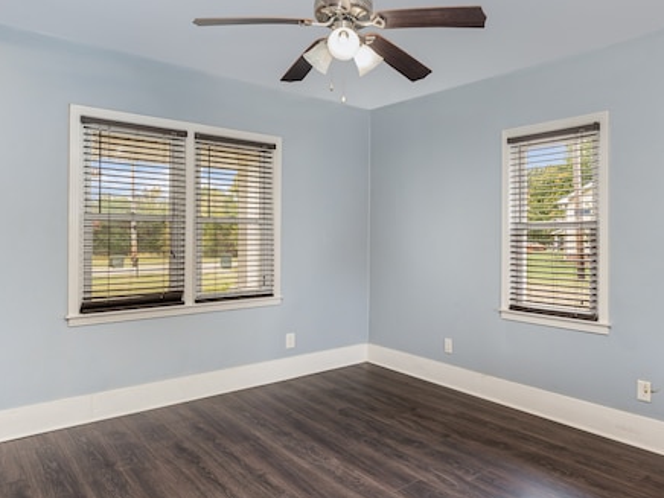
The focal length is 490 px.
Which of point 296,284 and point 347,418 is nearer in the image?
point 347,418

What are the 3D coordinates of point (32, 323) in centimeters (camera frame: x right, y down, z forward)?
(-187, 48, 328)

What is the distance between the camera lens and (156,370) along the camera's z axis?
3.73m

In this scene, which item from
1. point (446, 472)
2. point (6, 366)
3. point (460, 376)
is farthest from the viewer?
point (460, 376)

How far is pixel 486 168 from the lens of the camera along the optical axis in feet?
12.4

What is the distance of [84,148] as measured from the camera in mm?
3447

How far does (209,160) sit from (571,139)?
2.70 meters

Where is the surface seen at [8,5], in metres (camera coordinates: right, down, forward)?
(-1.73, -1.31, 2.91)

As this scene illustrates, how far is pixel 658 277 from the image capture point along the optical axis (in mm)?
2729

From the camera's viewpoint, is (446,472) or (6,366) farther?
(6,366)

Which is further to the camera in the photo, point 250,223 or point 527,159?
point 250,223

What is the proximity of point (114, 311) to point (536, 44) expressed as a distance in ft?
10.9

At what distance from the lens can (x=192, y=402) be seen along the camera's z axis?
12.5 ft

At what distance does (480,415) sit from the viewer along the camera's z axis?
3.38 m

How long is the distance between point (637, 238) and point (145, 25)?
3211 mm

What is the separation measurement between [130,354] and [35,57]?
6.57ft

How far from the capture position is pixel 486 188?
3.77 metres

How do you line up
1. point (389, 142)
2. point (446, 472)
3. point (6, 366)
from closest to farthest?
point (446, 472) < point (6, 366) < point (389, 142)

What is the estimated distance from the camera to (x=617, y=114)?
295 centimetres

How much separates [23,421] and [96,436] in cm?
45

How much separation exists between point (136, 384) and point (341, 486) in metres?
1.88

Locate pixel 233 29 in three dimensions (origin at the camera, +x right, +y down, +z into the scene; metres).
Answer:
(-0.57, -1.30, 3.04)

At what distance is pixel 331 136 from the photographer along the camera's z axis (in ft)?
15.2
